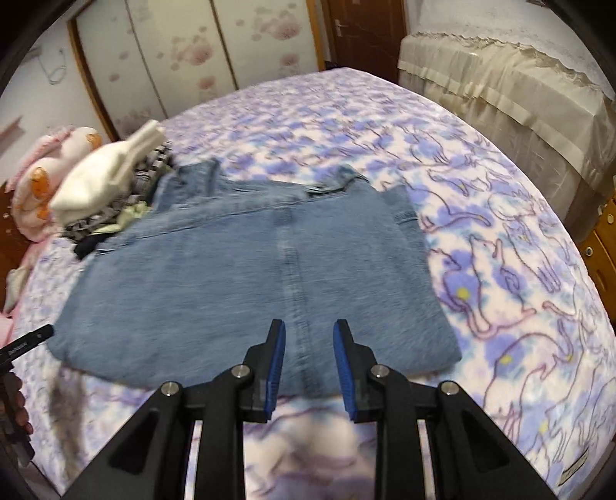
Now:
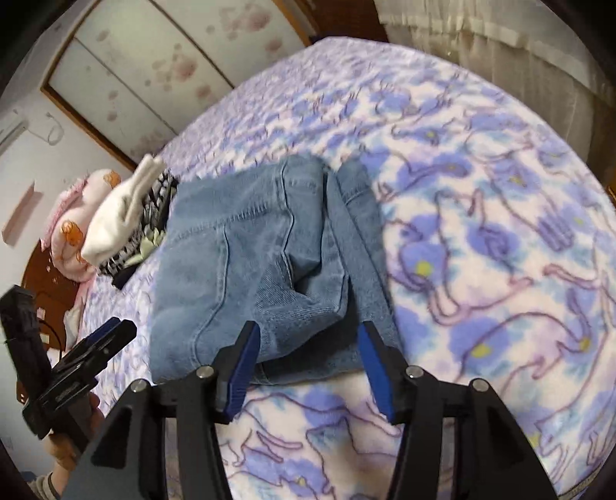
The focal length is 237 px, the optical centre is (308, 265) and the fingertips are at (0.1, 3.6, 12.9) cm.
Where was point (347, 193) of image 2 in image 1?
[399, 216]
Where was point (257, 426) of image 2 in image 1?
[292, 446]
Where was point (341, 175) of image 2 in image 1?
[392, 199]
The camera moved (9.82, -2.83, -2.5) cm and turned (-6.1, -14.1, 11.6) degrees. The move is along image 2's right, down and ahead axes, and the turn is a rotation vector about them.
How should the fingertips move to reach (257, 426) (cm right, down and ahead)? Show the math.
Same point in image 1: (292, 446)
Lens distortion: too large to triangulate
Estimated depth ≈ 17.7 cm
Right of the camera ≈ -4.7 cm
Down from the camera ≈ 14.9 cm
Offset = (right, down, depth) - fingertips = (-4.7, 14.9, 17.7) - (0.1, 3.6, 12.9) = (-4.8, 11.3, 4.8) cm
If I closed now, would that point be between the fingertips? no
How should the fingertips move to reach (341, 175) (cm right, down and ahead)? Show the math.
Same point in image 1: (392, 199)
Lens distortion: small
With the camera's turn undone = (392, 199) rotated by (6.1, 14.1, -11.6) degrees = (449, 135)
Disparity in x = 449 - 341 = 108 px
Pixels from centre = 449 - 308 = 141 px
Depth = (focal length × move right - pixels from centre × move ahead) / disparity = (237 × 9.82 - 141 × (-2.5)) / 108 = (2327.34 - (-352.5)) / 108 = 2679.84 / 108 = 24.8 cm
Right of the camera ≈ 3.7 cm
Down from the camera ≈ -10.0 cm
Offset = (right, down, depth) - fingertips = (3.7, -10.0, 24.8) - (0.1, 3.6, 12.9) = (3.6, -13.6, 11.9) cm
If I closed now, would that point be between the fingertips? no
